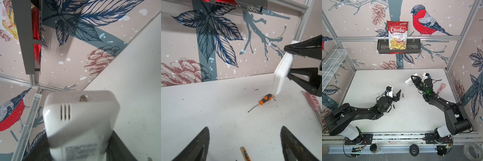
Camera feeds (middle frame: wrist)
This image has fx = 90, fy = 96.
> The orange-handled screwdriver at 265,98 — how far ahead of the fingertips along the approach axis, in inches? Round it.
10in
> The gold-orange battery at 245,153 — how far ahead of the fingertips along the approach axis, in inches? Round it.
3in
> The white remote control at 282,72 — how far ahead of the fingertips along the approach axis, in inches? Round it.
3in
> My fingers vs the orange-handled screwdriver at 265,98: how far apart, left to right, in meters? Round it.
right by 0.10m
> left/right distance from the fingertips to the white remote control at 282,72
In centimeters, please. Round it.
right by 6cm
